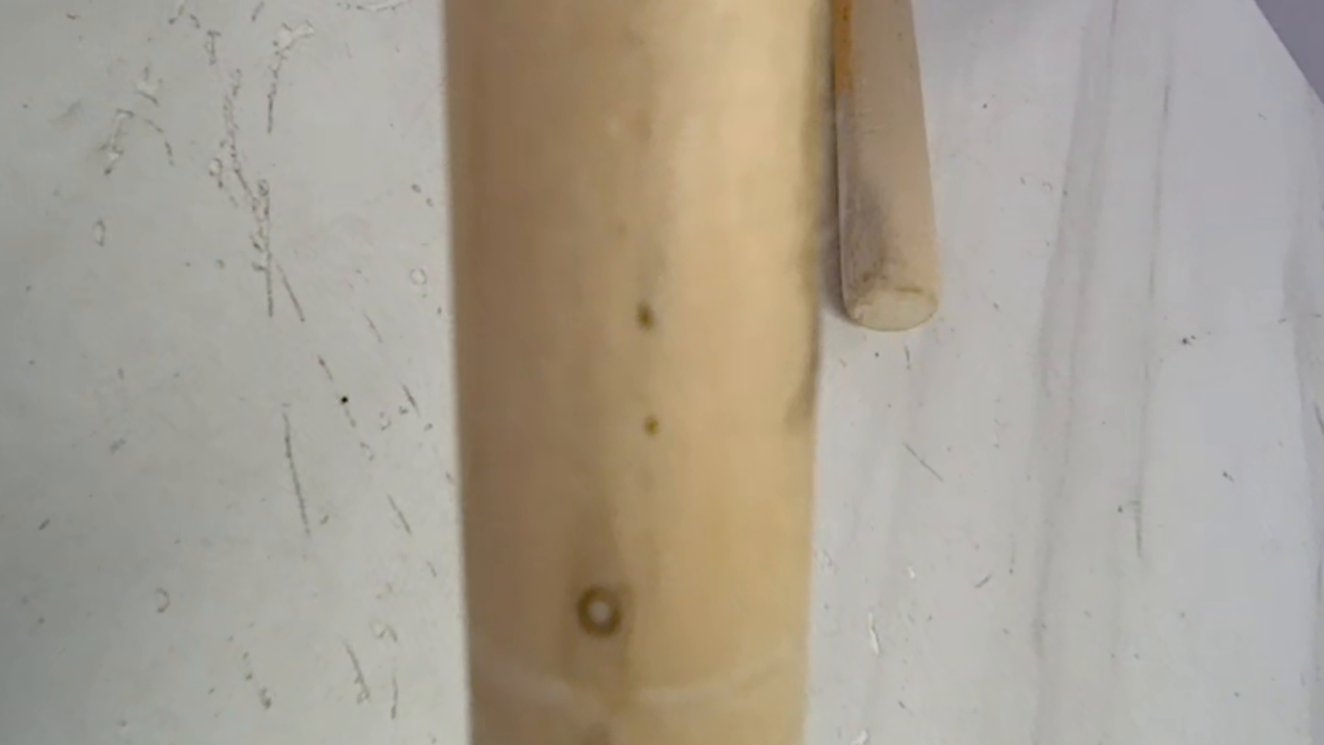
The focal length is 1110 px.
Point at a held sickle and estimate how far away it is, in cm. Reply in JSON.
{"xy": [638, 196], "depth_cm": 5.7}
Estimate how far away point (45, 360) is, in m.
0.176
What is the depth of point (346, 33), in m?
0.229
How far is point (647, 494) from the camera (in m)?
0.060
